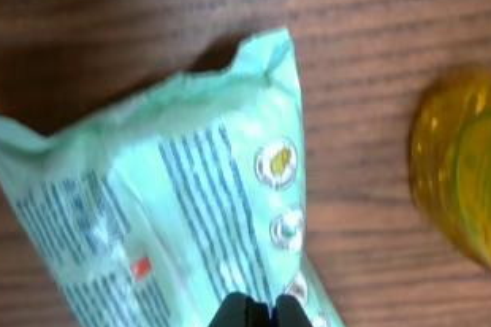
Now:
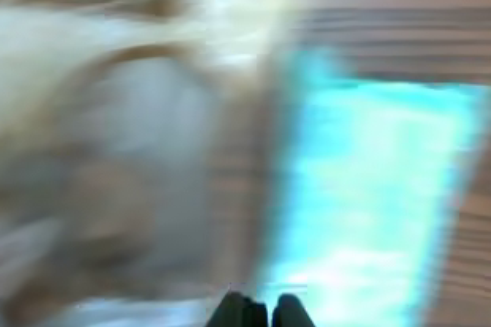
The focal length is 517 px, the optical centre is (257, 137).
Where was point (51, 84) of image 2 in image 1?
out of view
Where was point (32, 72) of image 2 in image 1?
out of view
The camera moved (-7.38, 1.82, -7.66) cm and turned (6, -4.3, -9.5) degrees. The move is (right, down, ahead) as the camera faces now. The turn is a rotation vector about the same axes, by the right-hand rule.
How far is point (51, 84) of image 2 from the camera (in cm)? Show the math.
Match in image 1: out of view, so can't triangulate
Estimated depth: about 17.4 cm
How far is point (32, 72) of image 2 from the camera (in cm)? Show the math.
Match in image 1: out of view, so can't triangulate
Estimated depth: about 17.1 cm
